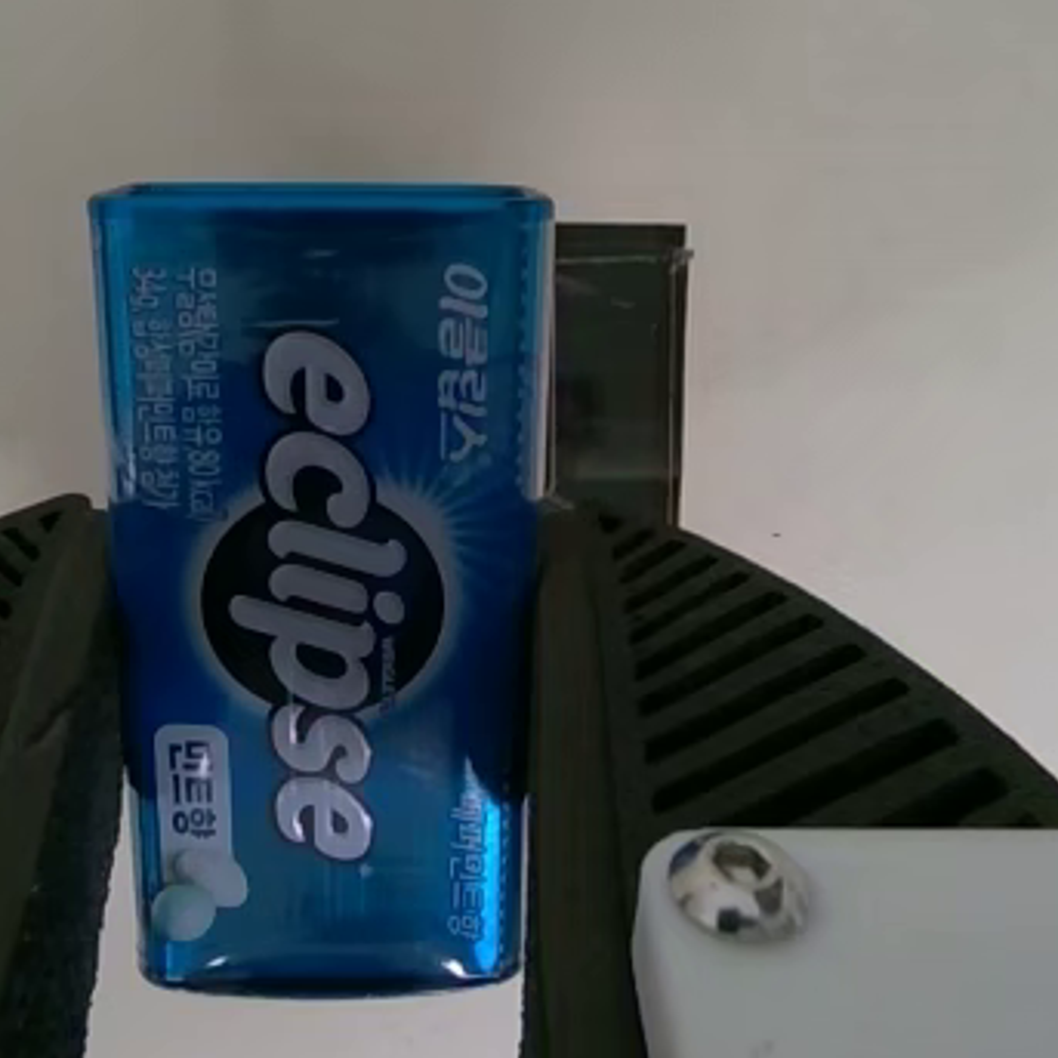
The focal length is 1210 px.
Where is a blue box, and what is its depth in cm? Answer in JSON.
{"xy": [328, 353], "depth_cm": 10.4}
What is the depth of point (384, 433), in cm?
10.5
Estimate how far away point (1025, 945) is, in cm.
6.3
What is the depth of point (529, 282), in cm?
10.5
